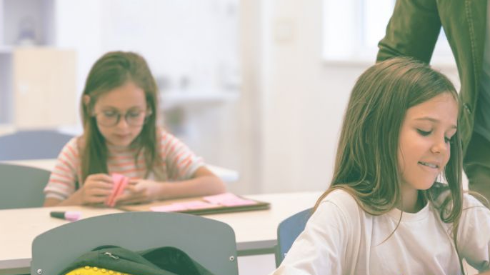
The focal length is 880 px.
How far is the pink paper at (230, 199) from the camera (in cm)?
248.0
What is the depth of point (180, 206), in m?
2.373
